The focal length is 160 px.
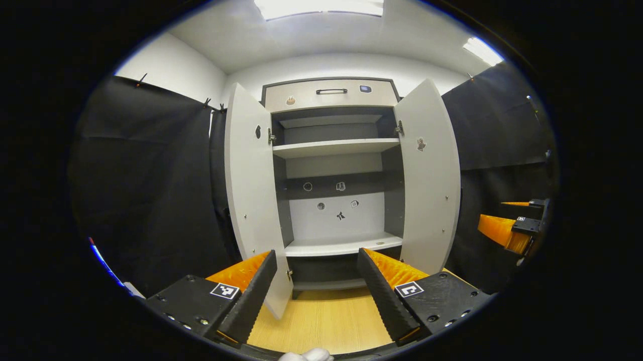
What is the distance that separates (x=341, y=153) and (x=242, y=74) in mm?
1526

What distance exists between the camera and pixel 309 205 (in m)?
0.774

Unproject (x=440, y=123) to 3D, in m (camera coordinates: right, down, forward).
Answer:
(0.266, -0.150, 0.253)

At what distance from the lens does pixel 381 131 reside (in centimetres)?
66.5

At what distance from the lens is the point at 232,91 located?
25.5 cm

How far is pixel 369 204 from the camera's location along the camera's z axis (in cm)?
76.0

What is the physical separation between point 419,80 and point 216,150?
196.9 cm

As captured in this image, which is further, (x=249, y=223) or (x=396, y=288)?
(x=249, y=223)

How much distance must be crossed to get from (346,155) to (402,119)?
357mm

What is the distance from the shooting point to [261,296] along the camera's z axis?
0.281 feet

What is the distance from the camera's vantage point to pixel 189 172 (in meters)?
0.736

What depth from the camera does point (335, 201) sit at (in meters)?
0.767

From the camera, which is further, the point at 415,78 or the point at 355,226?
the point at 415,78

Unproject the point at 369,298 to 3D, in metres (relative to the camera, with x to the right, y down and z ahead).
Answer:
(0.223, 0.579, 0.508)

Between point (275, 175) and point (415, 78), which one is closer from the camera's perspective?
point (275, 175)

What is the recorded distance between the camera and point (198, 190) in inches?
31.29

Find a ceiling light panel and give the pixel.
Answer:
[316, 7]

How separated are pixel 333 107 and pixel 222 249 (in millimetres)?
1156

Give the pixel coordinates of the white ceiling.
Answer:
(321, 35)
